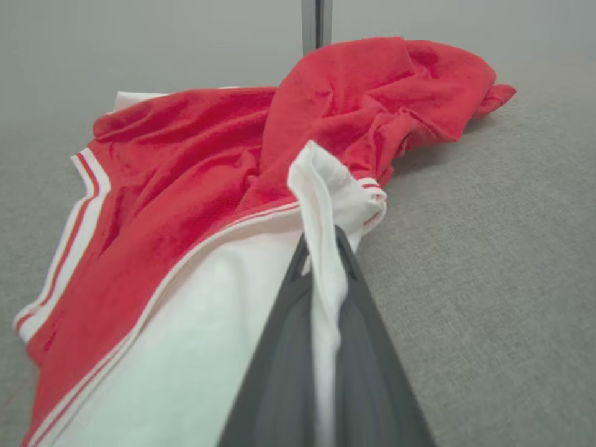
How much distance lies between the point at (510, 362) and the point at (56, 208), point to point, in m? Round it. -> 0.27
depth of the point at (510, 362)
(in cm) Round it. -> 13
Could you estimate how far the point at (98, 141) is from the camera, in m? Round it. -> 0.25
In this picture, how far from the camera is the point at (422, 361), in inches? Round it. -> 5
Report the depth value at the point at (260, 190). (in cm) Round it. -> 17
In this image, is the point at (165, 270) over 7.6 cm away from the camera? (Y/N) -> Y
